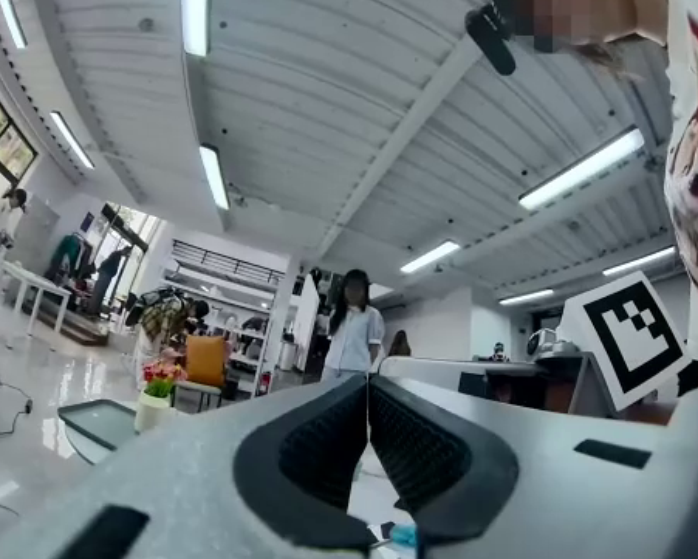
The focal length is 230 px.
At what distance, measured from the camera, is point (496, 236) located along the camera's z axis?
296.0cm

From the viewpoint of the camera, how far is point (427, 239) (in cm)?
356.1

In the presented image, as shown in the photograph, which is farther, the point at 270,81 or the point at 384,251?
the point at 384,251

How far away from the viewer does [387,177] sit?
246.4cm

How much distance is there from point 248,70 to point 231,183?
6.015ft

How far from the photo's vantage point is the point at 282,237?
14.870 ft

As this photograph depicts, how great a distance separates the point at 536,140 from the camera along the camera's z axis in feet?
5.005

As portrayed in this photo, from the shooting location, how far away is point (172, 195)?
11.638ft

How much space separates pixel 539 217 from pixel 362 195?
2.280 m

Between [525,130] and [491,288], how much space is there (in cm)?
417.3

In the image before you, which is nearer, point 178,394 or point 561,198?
point 561,198

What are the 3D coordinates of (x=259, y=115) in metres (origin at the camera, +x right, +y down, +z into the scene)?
(-0.912, -1.599, 1.935)

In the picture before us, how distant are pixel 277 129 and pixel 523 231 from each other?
10.931 feet

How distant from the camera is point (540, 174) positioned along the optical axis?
1.849 m

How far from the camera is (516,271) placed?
3953 mm

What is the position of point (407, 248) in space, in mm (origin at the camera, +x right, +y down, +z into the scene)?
(1021, -537, 3949)

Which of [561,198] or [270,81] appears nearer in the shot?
[270,81]

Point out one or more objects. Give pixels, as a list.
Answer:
- cup (155, 411)
- person (353, 325)
